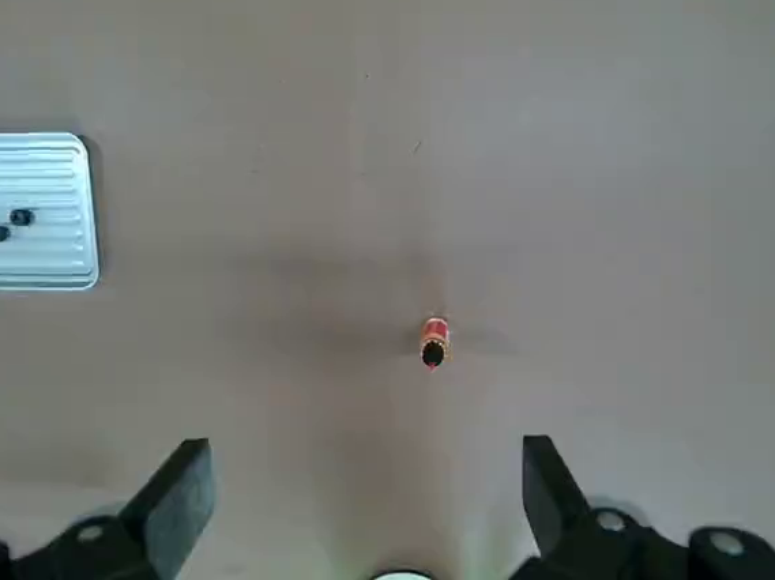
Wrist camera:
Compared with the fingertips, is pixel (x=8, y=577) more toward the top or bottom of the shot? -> bottom
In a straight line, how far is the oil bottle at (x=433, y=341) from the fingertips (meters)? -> about 0.417 metres
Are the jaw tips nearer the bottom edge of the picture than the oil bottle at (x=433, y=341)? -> yes
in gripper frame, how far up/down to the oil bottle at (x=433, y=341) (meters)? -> down: 0.085 metres
